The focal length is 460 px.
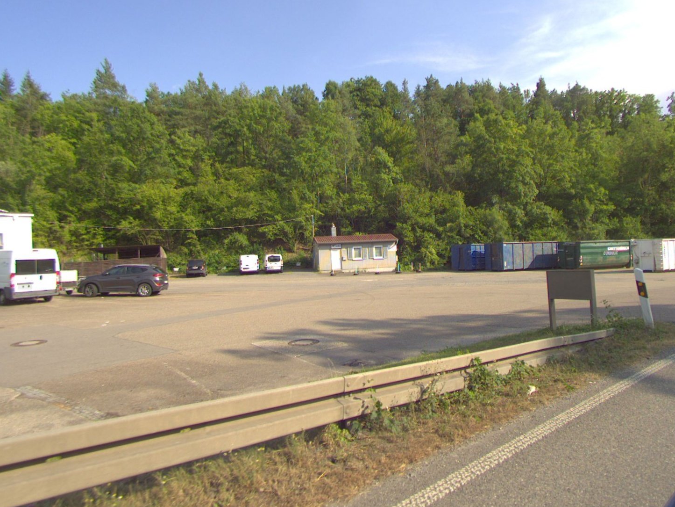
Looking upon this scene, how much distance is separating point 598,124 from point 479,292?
68.6m

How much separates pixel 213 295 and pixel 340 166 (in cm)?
4420

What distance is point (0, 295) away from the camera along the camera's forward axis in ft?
68.2

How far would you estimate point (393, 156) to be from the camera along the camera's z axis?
2676 inches

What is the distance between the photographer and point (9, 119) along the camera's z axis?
5600 centimetres

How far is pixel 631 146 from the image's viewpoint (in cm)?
6016

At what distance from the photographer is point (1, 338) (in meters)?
12.3

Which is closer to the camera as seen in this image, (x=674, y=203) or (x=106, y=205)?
(x=106, y=205)

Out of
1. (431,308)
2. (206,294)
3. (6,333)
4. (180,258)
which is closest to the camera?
(6,333)

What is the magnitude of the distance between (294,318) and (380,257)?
112ft

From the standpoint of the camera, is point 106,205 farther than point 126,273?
Yes

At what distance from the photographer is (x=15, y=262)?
20.3 m

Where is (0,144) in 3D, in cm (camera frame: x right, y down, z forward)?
(-4055, -1261, 5539)

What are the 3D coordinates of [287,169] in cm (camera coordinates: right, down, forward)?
(-674, -1072, 6131)

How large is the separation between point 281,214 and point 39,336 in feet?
139

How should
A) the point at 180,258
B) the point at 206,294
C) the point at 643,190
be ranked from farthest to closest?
the point at 643,190
the point at 180,258
the point at 206,294

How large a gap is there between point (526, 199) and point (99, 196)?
165 feet

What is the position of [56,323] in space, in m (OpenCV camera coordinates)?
(-8.68, 2.09, 14.41)

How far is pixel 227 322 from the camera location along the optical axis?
561 inches

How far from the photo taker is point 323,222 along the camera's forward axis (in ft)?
193

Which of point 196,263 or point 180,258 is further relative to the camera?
point 180,258

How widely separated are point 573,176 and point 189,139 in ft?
164

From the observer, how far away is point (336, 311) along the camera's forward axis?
16137 millimetres
